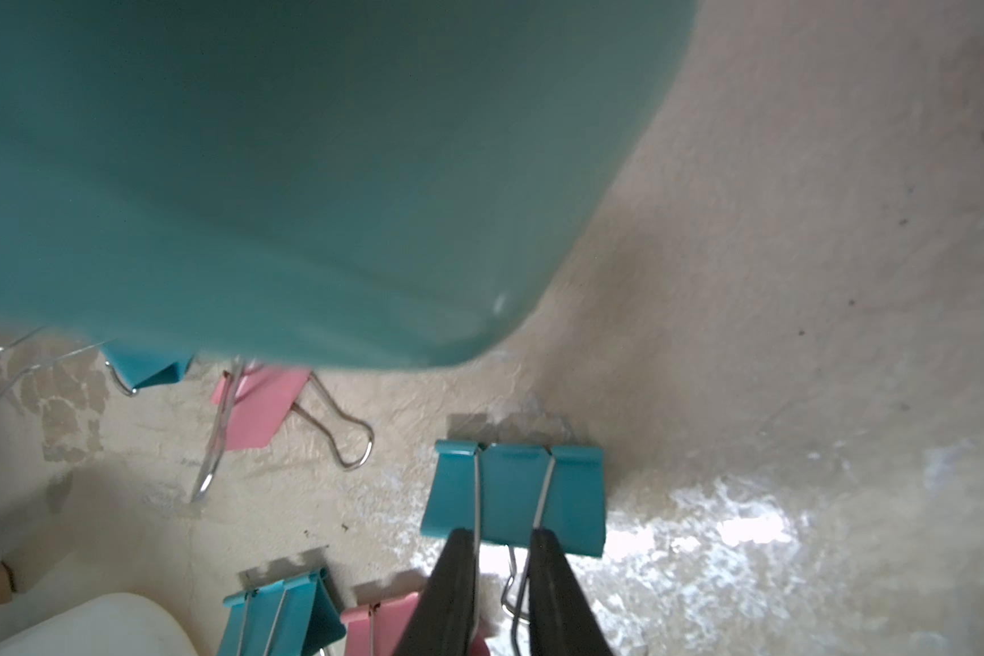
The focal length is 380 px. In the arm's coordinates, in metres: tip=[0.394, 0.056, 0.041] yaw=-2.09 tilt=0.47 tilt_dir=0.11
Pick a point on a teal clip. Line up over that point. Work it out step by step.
Teal clip: at (516, 495)
Where the gripper would land: (511, 538)
Error right in the image ≈ 0.000 m
Error up in the image ≈ 0.008 m
Image right, in the arm's axes = (cos(yaw), sin(yaw)) = (cos(-2.09), sin(-2.09)) = (-0.496, -0.868)
Image up, in the arm's axes = (-sin(yaw), cos(yaw)) = (0.868, -0.496)
Move = error right × image right + error up × image up = 0.000 × (-0.496, -0.868) + 0.008 × (0.868, -0.496) = (0.007, -0.004) m
New position = tip + move = (0.394, 0.056) + (0.007, -0.004) = (0.401, 0.052) m
Length of the move = √(0.007² + (-0.004)²) = 0.008 m
Lined up before the move (within 0.02 m)? 0.008 < 0.02, so yes
